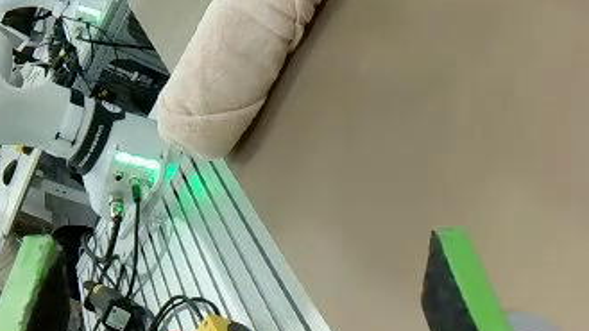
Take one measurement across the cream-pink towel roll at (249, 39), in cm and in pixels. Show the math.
Physical size ≈ 7.8 cm
Edges: (204, 13), (283, 59)
Apparent size = sqrt((283 - 204)^2 + (59 - 13)^2) = 91 px
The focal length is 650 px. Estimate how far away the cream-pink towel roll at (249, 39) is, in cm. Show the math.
Distance from the camera = focal length * physical size / apparent size = 650 * 7.8 / 91 = 55.7 cm
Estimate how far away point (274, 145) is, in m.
0.531
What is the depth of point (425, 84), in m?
0.404
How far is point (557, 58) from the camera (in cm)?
31.9
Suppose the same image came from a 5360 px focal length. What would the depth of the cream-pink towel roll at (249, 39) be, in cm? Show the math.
Distance from the camera = focal length * physical size / apparent size = 5360 * 7.8 / 91 = 459.4 cm
